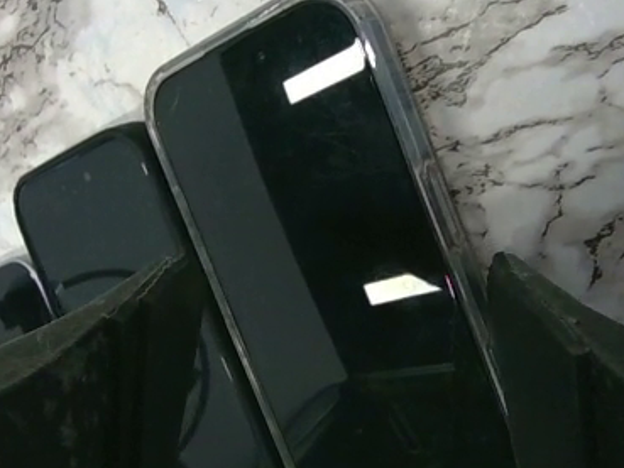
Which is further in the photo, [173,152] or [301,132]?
[173,152]

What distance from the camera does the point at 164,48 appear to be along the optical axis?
0.619 ft

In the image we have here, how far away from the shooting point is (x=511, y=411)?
12.3 centimetres

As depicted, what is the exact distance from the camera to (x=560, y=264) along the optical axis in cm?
14.2

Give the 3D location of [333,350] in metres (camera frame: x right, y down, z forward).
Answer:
(0.006, 0.029, 0.171)

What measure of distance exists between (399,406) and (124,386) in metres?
0.080

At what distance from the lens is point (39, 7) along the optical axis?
21.3 cm

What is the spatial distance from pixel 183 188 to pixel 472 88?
0.084 metres

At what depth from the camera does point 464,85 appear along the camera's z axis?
0.466 feet

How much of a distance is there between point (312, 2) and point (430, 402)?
97mm

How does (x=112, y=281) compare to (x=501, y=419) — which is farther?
(x=112, y=281)

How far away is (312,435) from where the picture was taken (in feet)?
0.603

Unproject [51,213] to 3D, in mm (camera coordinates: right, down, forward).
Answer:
(-84, -7, 222)

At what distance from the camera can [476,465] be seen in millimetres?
157

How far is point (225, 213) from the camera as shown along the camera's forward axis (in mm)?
177

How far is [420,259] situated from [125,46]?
11.1cm

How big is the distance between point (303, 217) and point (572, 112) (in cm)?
6.7

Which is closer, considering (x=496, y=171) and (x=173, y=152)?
(x=496, y=171)

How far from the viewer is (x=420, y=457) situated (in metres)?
0.166

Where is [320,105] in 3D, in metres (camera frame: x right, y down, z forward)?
(0.002, -0.029, 0.150)

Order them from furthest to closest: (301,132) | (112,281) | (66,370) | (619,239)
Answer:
1. (112,281)
2. (301,132)
3. (619,239)
4. (66,370)

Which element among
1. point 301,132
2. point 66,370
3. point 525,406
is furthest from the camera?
point 301,132

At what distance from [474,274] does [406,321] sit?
0.064 feet
